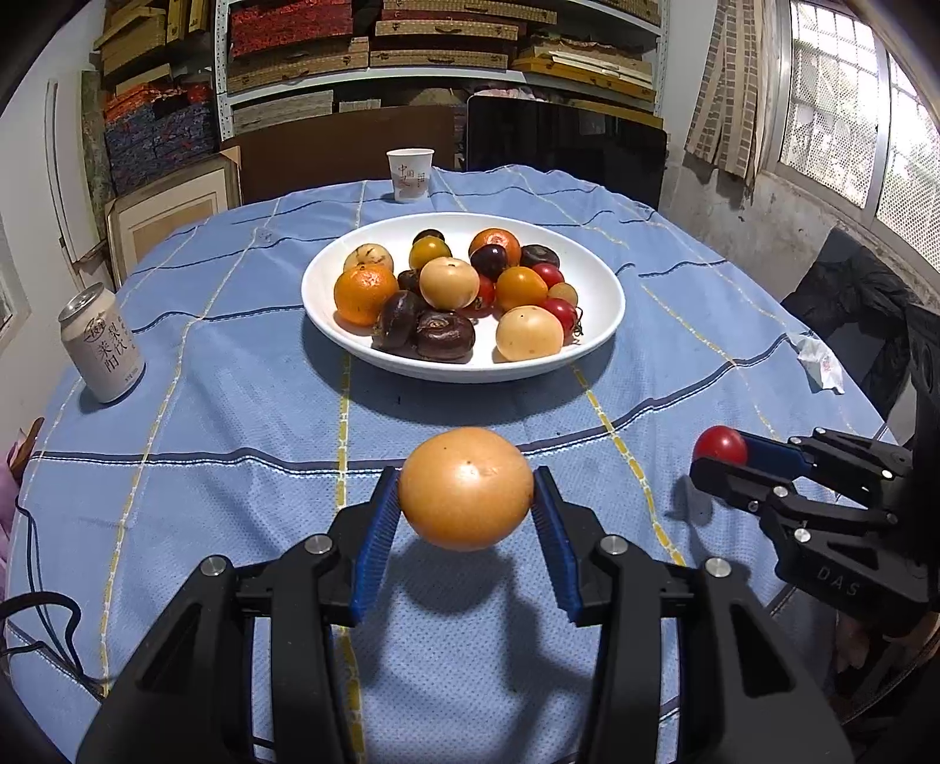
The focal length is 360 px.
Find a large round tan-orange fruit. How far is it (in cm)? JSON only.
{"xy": [465, 483], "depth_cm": 10.2}
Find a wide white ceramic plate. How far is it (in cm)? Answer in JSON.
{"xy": [602, 301], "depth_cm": 27.4}
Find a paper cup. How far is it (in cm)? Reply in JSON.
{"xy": [409, 166], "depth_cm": 46.0}
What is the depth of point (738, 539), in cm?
14.4
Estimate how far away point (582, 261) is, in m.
0.316
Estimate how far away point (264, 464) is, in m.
0.173
